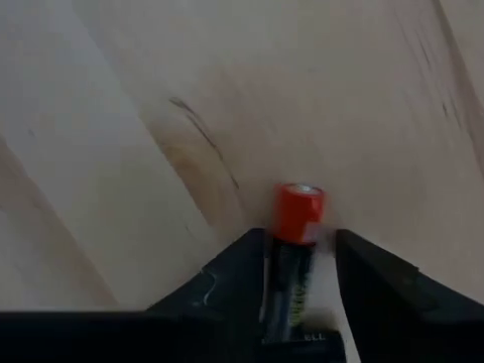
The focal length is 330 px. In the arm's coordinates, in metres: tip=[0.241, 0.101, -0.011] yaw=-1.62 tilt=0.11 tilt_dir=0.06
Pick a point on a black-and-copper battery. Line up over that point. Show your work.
Black-and-copper battery: at (299, 197)
Where the gripper would land: (298, 239)
Error right in the picture ~ -0.001 m
Error up in the picture ~ 0.017 m
Picture right, in the arm's axes = (cos(yaw), sin(yaw)) = (cos(-1.62), sin(-1.62)) = (-0.049, -0.999)
Picture up, in the arm's axes = (-sin(yaw), cos(yaw)) = (0.999, -0.049)
Move = error right * picture right + error up * picture up = -0.001 * (-0.049, -0.999) + 0.017 * (0.999, -0.049) = (0.017, 0.000) m
Target = tip + move = (0.241, 0.101) + (0.017, 0.000) = (0.258, 0.101) m
Distance to move = sqrt(0.017**2 + 0.000**2) = 0.017 m
Lined up already (within 0.02 m)? 0.017 < 0.02, so yes
